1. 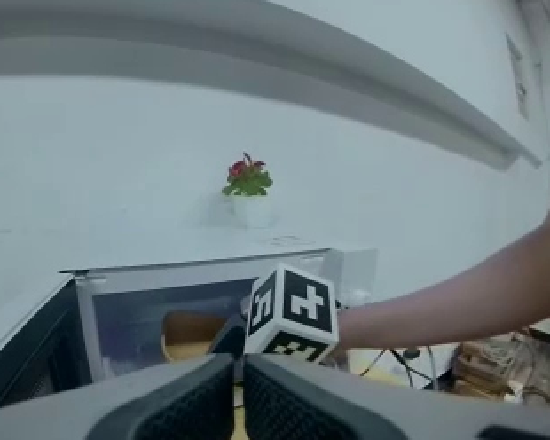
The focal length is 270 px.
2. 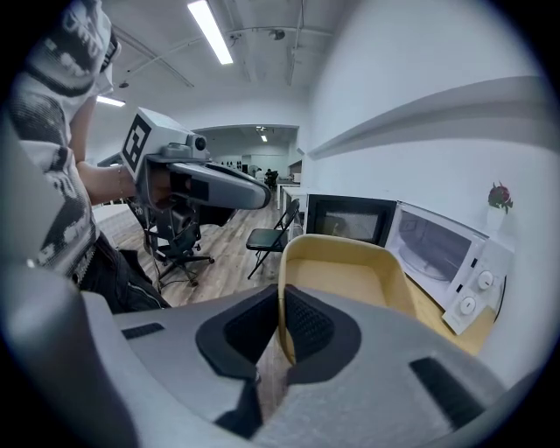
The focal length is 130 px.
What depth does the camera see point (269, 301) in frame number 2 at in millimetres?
91
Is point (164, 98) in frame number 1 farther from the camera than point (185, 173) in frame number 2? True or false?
True.
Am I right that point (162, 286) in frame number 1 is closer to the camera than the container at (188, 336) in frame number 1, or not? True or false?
True.
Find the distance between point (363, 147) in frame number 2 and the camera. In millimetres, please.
1079
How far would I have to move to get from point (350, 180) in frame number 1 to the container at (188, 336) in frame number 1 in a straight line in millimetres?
673
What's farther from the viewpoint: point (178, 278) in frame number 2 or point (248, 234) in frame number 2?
point (248, 234) in frame number 2
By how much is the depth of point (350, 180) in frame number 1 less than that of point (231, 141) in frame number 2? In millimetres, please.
3667
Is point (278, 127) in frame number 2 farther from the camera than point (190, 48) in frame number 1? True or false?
True.
